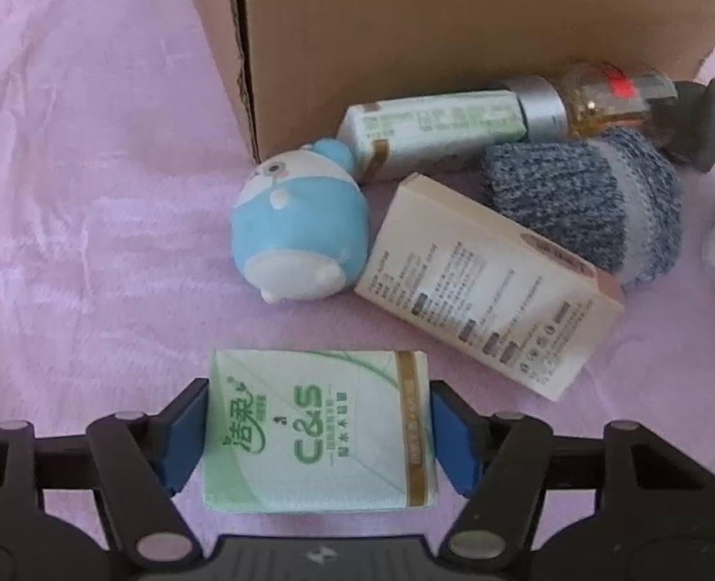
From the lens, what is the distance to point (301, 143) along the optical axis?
8.01 inches

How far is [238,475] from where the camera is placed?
0.130 m

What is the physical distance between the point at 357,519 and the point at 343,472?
0.095 feet

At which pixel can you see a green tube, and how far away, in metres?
(435, 128), 0.173 metres

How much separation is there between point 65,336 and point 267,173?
93 millimetres

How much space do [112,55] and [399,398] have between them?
0.227 metres

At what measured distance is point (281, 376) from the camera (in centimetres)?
14.3

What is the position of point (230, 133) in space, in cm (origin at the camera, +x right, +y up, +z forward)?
(-5.4, 6.7, 21.6)

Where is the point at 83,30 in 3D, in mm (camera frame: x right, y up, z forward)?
(-155, 148, 246)

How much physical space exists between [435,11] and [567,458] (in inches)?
5.66

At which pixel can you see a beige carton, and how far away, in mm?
(492, 285), 156 mm

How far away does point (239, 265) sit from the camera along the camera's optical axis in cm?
16.3

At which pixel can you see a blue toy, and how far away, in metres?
(303, 232), 0.152 metres

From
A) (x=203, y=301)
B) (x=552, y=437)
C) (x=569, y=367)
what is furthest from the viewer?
(x=203, y=301)

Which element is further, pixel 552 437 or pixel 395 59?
pixel 395 59

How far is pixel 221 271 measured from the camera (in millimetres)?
187

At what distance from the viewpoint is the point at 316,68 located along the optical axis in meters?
0.169

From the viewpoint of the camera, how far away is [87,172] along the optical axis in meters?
0.200

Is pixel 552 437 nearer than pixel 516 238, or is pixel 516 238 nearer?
pixel 552 437

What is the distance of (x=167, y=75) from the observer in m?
0.232
